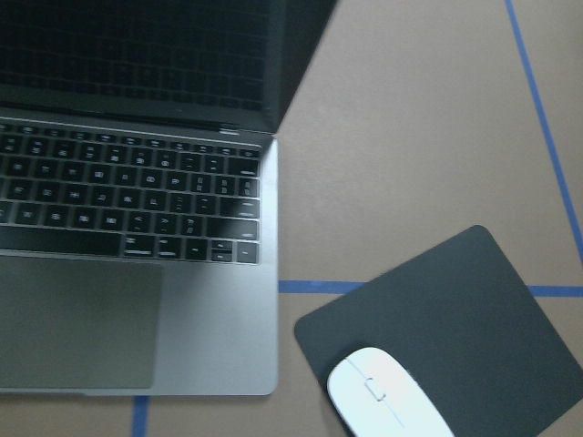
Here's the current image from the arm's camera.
- Would point (299, 112) be more than 800 millimeters from the camera in this shot? Return a boolean.
- False
- Need depth of point (93, 292) from the camera. (in mm)
- 293 millimeters
- Which is nearer in depth, point (347, 285) or point (115, 46)?
- Point (115, 46)
- Please verify whether the lens is less than 250 millimeters from point (491, 193). Return a boolean.
- False
